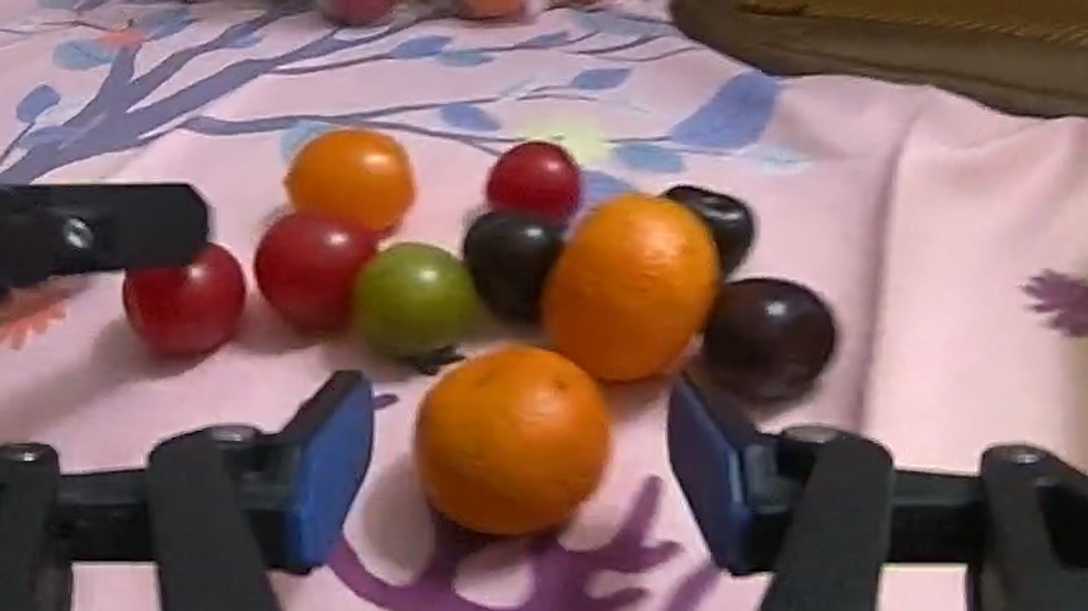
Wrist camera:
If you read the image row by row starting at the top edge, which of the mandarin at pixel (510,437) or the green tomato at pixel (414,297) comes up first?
The green tomato

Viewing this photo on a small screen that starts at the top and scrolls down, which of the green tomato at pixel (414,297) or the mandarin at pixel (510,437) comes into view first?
The green tomato

